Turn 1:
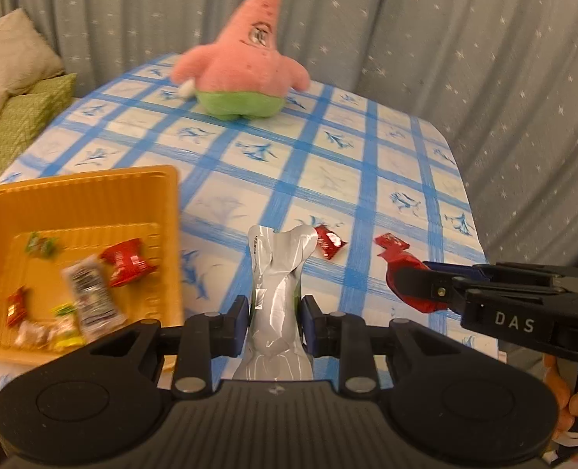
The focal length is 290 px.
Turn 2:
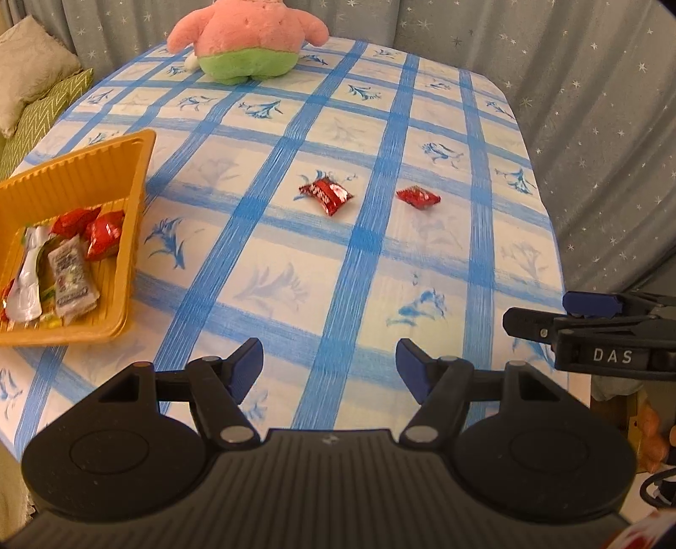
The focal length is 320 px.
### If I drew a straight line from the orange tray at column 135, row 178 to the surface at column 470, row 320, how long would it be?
315mm

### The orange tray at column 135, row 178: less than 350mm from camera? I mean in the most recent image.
Yes

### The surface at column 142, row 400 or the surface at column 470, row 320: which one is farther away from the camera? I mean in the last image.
The surface at column 470, row 320

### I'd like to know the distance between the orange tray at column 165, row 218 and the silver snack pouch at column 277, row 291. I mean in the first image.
155mm

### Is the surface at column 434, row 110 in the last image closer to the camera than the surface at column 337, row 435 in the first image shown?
No

